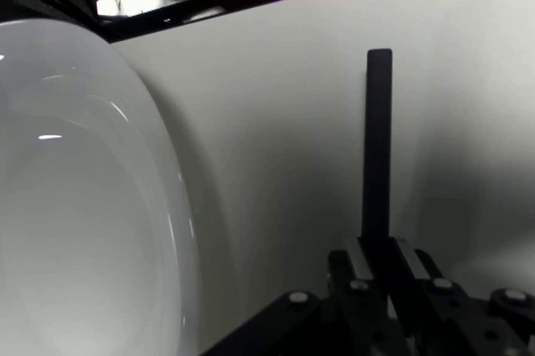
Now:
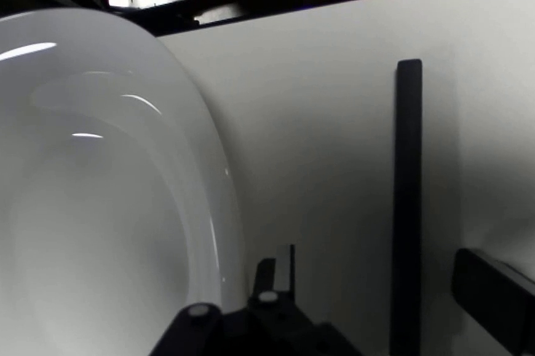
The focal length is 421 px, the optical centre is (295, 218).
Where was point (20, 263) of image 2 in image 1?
[5, 257]
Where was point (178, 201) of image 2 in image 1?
[143, 195]
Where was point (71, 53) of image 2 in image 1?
[37, 60]
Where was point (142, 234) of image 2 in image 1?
[113, 226]
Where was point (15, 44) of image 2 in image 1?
out of view
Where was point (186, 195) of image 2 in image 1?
[149, 189]
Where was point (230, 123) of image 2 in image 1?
[188, 121]
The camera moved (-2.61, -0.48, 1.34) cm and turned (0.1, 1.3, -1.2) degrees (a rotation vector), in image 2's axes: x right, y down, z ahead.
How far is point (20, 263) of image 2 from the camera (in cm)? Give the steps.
Match in image 1: (5, 257)
Lens distortion: small
Corrected for the turn = (5, 257) rotated by (-0.1, -1.3, 1.2) degrees = (-10, 252)
Shift in x = -10 − 20 = -30 px
Pixels from centre = -10 − 295 = -305 px
Depth = (focal length × move right − pixels from centre × move ahead) ÷ shift = (421 × (-2.61) − (-305) × 1.34) ÷ (-30) = (-1098.81 − (-408.7)) ÷ (-30) = -690.11 ÷ (-30) = 23.0 cm
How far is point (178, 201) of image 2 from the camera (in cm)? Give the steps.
Match in image 1: (143, 195)
Lens distortion: small
Corrected for the turn = (143, 195) rotated by (-0.1, -1.3, 1.2) degrees = (133, 192)
Shift in x = 133 − 178 = -45 px
Pixels from centre = 133 − 295 = -162 px
Depth = (focal length × move right − pixels from centre × move ahead) ÷ shift = (421 × (-2.61) − (-162) × 1.34) ÷ (-45) = (-1098.81 − (-217.08)) ÷ (-45) = -881.73 ÷ (-45) = 19.6 cm
